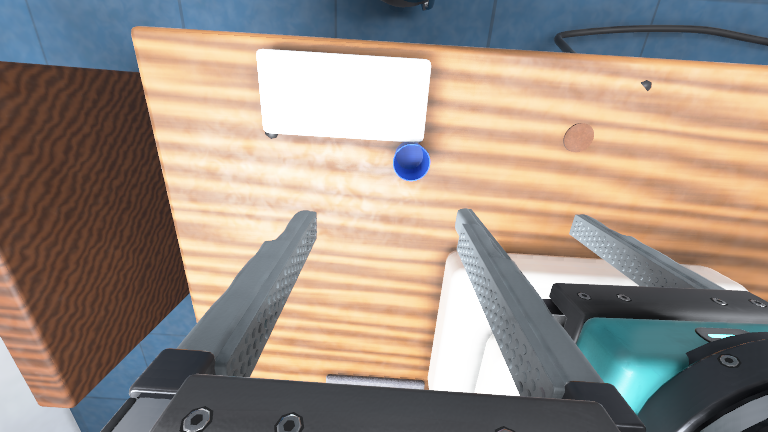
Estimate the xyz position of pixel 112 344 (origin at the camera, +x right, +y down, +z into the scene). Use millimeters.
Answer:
(-996, 472, 1103)

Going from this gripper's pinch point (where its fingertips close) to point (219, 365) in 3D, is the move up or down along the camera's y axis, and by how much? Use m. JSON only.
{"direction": "down", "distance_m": 0.027}

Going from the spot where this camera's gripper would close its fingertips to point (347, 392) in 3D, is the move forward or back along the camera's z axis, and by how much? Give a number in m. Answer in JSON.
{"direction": "back", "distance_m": 0.112}

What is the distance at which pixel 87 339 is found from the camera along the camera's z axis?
3.301 feet

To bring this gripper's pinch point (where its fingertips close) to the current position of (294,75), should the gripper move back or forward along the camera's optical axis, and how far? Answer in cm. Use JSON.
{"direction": "forward", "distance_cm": 34.9}

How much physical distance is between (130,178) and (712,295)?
58.97 inches

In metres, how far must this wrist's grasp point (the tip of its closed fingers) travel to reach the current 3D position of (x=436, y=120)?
0.472

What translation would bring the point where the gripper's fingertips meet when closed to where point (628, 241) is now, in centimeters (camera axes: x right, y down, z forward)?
(14.8, 0.7, 1.7)

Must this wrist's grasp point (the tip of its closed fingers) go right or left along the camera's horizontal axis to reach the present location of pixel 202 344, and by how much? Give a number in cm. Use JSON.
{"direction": "left", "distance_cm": 4.8}

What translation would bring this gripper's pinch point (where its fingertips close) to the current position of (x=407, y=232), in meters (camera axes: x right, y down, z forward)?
(0.051, 0.029, 0.512)

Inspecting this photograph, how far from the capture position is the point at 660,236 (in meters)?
0.668

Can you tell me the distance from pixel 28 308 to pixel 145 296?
419mm

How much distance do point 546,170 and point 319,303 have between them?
0.607m

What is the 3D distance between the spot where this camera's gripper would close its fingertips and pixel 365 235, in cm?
52.1

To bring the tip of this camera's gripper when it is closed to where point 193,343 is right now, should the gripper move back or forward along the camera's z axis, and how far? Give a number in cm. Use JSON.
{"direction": "back", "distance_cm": 9.2}

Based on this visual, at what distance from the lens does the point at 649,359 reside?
8.5 centimetres

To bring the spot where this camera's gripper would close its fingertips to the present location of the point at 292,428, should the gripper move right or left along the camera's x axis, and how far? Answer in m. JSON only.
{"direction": "left", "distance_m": 0.017}

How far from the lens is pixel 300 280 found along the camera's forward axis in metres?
0.737

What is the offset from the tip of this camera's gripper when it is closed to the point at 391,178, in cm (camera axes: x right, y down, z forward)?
(1.3, -8.7, 46.5)

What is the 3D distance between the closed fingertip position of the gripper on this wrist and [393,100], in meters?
0.418
